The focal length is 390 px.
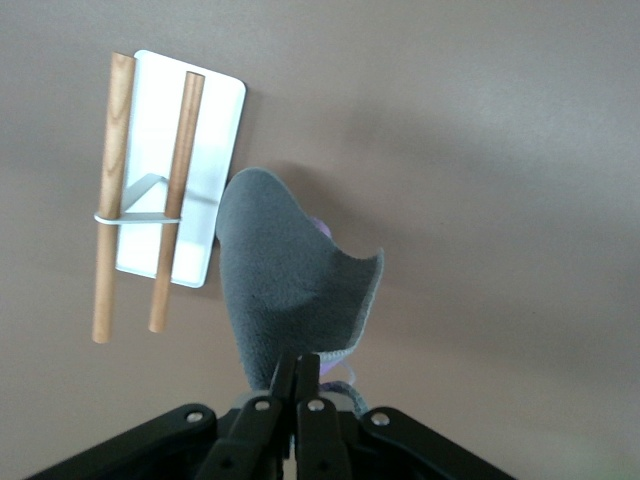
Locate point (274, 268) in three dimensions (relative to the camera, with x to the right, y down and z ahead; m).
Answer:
(-0.027, 0.013, 0.215)

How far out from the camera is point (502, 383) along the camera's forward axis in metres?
0.56

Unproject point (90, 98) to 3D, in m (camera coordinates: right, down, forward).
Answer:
(-0.231, -0.145, 0.382)

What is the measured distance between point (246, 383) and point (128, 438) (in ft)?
1.52

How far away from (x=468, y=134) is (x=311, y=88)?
174 millimetres

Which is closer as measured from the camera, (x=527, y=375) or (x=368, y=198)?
(x=368, y=198)

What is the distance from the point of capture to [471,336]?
1.714 feet

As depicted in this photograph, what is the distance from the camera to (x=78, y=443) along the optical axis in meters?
0.56

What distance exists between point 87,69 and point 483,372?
0.60 meters

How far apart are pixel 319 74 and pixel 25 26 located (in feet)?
0.90

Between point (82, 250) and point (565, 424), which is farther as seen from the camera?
point (565, 424)

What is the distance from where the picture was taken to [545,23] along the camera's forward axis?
0.38m

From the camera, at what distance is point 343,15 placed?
36.4 cm

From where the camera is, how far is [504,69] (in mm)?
390

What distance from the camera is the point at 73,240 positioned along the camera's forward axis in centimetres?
44.0

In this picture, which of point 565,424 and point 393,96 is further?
point 565,424

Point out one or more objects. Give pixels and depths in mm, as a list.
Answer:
- rack (181, 165): 314 mm

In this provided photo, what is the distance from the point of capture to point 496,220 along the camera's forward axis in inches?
17.98
